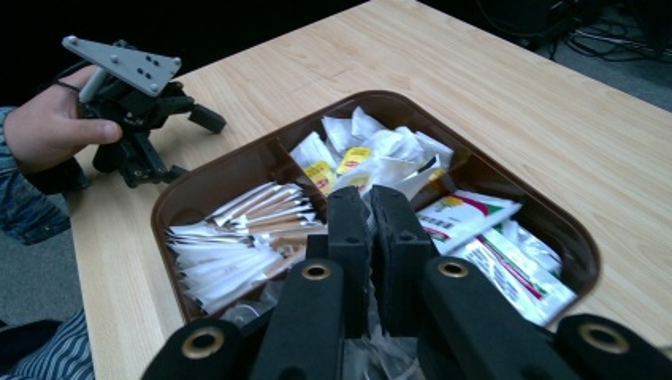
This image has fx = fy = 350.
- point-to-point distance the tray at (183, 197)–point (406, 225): 265 mm
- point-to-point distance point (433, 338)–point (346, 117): 300 mm
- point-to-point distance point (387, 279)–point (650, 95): 1766 mm
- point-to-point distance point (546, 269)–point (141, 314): 309 mm
